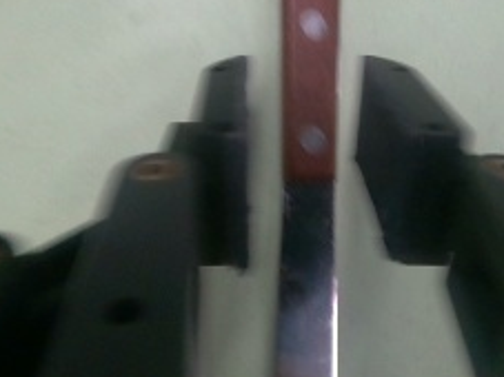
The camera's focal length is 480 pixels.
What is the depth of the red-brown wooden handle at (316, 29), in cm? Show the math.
Physical span ~ 1.2 cm
Opposite edges: (285, 29), (336, 29)
Span in the image = 336 - 285 = 51 px
Distance = focal length * physical span / span in the image = 480 * 1.2 / 51 = 11.3 cm
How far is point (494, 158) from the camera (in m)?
0.082
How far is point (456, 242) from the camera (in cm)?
8.1
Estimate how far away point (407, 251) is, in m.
0.086
